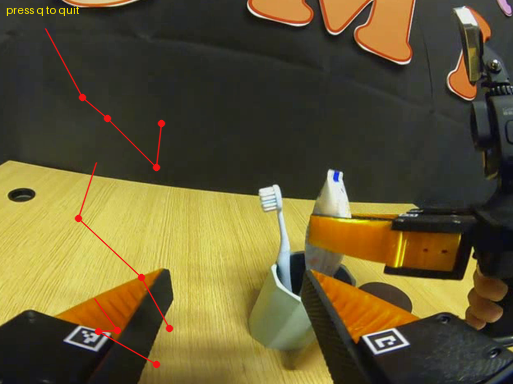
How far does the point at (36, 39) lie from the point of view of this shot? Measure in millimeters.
294 mm
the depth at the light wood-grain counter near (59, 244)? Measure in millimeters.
299 mm
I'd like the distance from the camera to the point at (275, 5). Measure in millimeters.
373 mm
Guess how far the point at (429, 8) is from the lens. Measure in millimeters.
387 mm
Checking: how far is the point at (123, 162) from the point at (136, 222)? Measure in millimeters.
176 mm
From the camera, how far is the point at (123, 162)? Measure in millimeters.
503 mm
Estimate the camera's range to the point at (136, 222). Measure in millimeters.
412 mm
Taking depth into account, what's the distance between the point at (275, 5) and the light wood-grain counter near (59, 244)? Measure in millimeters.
594 mm
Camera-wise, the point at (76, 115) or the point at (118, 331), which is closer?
The point at (118, 331)
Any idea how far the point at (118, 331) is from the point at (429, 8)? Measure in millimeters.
810 mm
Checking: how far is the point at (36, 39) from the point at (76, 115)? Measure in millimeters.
220 mm
